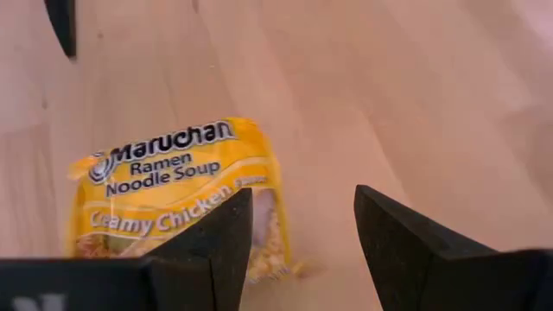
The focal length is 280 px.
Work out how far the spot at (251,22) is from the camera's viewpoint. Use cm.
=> 25.7 cm from the camera.
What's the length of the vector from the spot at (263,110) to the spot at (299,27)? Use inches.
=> About 3.6 in.
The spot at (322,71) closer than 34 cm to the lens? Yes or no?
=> Yes
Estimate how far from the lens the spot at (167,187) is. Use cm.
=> I'd say 16.4 cm.
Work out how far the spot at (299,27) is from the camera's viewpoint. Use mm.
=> Maybe 255 mm.
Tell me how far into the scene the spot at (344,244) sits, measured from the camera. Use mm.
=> About 190 mm from the camera.
